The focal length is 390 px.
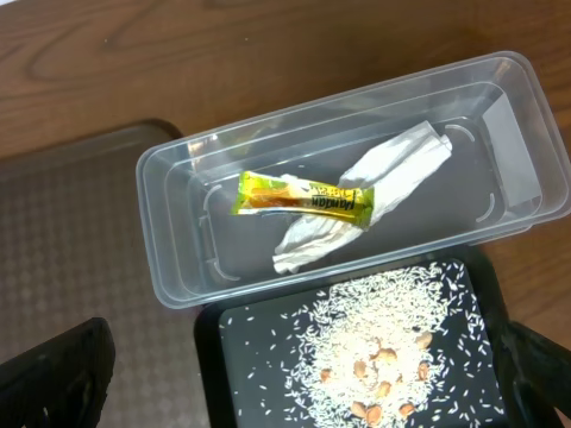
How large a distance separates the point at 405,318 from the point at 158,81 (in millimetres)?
370

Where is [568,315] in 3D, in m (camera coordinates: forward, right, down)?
(0.337, 0.255, 0.092)

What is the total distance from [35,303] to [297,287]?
0.291 metres

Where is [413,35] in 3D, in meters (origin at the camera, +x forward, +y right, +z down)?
(0.403, 0.136, -0.190)

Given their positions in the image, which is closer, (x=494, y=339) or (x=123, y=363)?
(x=494, y=339)

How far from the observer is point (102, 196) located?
1.423 ft

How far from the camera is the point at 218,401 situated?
371 mm

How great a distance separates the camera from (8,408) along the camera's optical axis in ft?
0.215

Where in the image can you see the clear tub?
(540,156)

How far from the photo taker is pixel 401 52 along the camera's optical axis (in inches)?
15.82

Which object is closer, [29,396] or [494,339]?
[29,396]

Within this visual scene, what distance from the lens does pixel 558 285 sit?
342mm

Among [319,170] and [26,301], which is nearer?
[319,170]

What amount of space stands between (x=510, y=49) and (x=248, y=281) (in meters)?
0.356

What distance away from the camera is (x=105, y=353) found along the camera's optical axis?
0.095m

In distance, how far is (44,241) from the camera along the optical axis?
1.436 feet

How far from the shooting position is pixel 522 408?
0.082m

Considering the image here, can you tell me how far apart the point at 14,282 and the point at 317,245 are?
0.342 m
